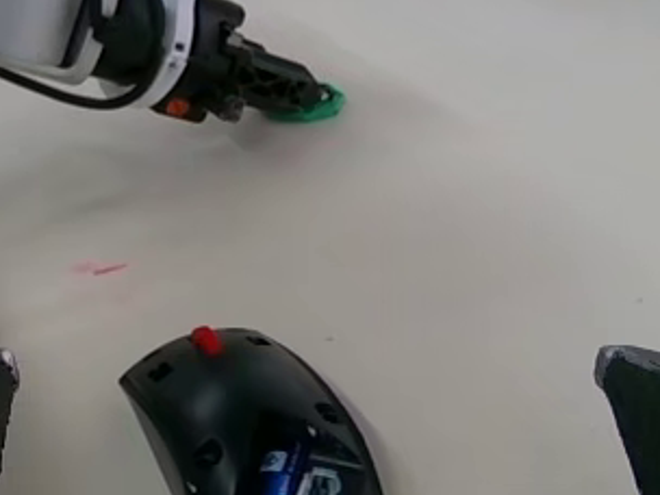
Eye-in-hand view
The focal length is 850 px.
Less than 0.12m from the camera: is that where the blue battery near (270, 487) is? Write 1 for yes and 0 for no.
0
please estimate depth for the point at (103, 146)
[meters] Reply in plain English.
The point at (103, 146) has a depth from the camera of 0.43m.
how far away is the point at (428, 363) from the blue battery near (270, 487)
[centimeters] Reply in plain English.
Measured in 3D, the distance from the blue battery near (270, 487) to the point at (428, 363) is 10cm.
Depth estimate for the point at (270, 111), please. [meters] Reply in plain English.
Measured from the camera, the point at (270, 111) is 0.45m away.
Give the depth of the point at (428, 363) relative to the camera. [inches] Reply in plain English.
From the lens, the point at (428, 363) is about 12in away.
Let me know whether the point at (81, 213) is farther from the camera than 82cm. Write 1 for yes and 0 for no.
0
